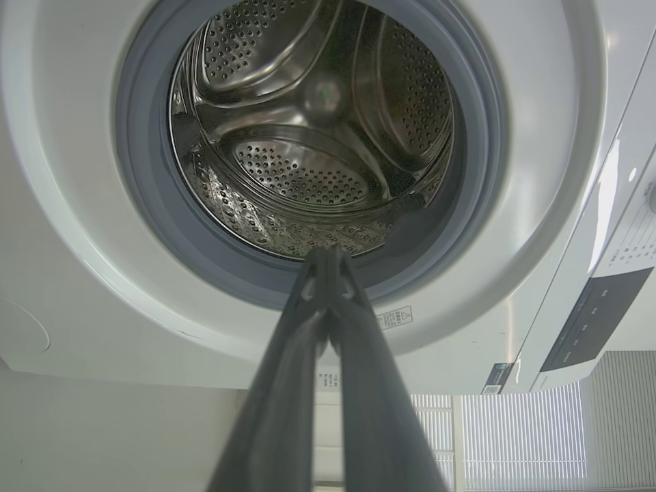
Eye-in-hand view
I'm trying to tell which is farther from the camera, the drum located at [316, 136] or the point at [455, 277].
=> the drum located at [316, 136]
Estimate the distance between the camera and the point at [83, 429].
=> 672 millimeters
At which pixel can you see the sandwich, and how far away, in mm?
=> not visible
